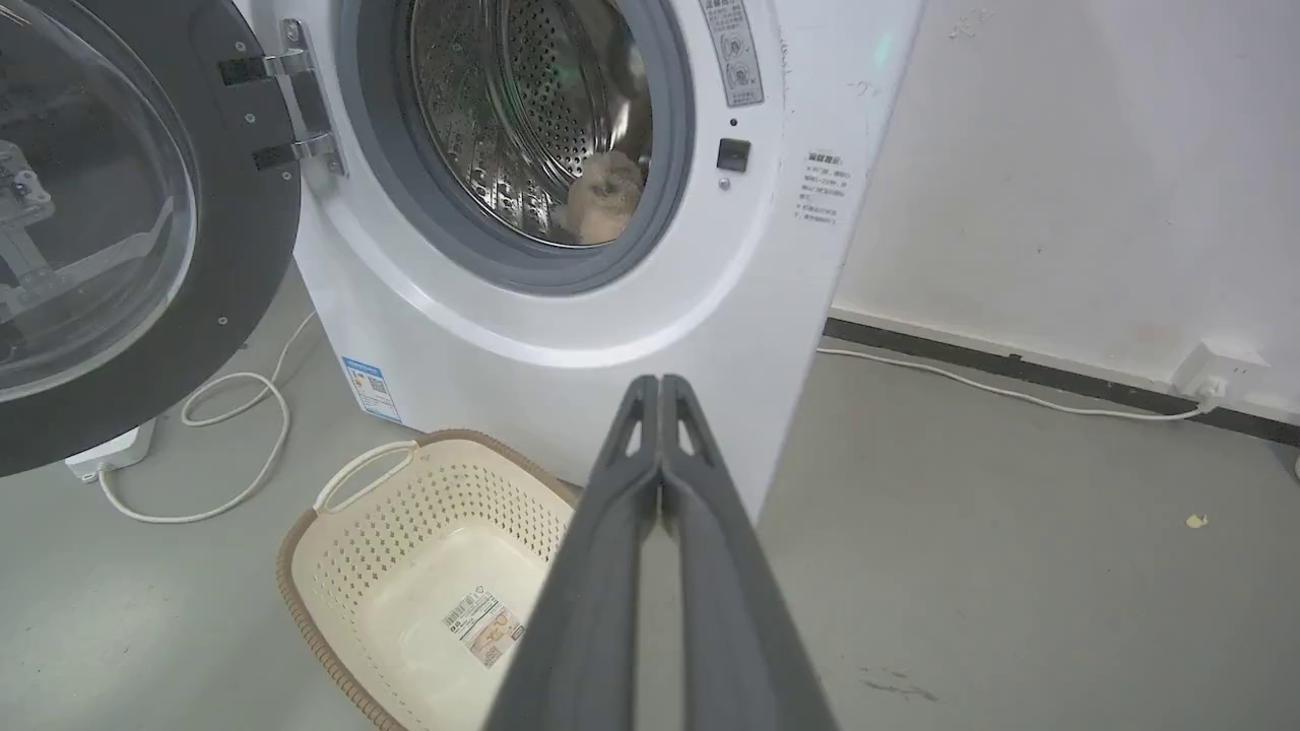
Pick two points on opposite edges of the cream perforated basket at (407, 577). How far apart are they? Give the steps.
Real size ≈ 27.4 cm
Edges: (352, 700), (473, 431)
Apparent size = √((473 − 352)² + (700 − 431)²) = 295 px
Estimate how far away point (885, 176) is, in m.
0.81
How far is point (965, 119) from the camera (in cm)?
72.5
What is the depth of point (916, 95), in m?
0.73
